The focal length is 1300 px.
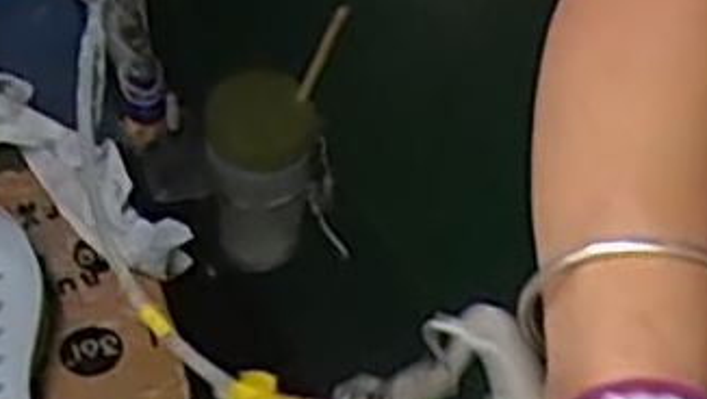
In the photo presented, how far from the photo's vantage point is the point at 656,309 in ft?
1.000

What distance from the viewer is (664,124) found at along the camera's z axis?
353 mm

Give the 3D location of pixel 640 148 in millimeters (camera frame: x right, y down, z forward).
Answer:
(75, -13, 349)

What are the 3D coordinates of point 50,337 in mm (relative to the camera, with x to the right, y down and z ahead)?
(-158, 72, 669)

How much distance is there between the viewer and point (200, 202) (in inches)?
32.40

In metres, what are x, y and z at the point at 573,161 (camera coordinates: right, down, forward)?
(0.058, -0.010, 0.349)

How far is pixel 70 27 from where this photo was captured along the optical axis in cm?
79.7

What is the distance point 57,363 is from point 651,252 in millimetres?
417

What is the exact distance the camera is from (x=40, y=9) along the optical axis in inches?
31.32

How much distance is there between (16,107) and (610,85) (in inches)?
17.75

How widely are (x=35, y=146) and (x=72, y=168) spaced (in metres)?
0.026

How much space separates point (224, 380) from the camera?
20.19 inches

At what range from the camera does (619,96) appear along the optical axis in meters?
0.356

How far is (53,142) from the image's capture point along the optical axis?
2.365 feet

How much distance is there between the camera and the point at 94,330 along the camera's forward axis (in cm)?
67.9
